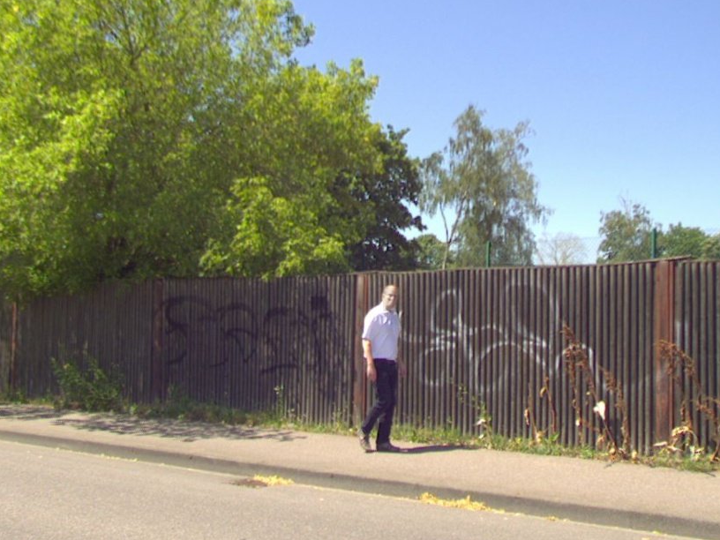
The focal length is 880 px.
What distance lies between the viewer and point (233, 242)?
1302 centimetres

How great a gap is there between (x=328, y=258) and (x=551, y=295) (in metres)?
3.31

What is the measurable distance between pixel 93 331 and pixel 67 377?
4.29 feet

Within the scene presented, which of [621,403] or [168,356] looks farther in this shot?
[168,356]

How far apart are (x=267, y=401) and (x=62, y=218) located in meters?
3.83

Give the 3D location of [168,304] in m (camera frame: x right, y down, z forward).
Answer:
(-3.00, 0.53, 13.75)

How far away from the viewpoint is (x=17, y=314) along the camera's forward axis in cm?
1625

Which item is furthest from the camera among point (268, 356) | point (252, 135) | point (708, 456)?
point (252, 135)

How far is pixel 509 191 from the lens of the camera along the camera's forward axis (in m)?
75.4

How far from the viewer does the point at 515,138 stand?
79363 millimetres

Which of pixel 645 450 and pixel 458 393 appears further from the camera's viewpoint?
pixel 458 393

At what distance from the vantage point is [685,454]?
29.0 feet

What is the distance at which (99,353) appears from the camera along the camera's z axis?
580 inches

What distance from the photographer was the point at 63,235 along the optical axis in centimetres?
1260

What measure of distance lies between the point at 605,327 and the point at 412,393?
261 cm

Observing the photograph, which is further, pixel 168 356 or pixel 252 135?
pixel 252 135

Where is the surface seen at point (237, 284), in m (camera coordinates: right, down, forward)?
(-1.78, 0.21, 12.88)

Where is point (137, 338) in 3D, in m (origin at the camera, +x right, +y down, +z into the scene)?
(-3.58, 1.07, 14.15)

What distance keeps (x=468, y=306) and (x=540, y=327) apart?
0.96 m

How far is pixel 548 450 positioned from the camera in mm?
9460

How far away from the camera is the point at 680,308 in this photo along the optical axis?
9110mm

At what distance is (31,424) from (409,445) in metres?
5.85

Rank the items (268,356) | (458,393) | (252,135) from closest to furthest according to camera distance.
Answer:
(458,393) → (268,356) → (252,135)
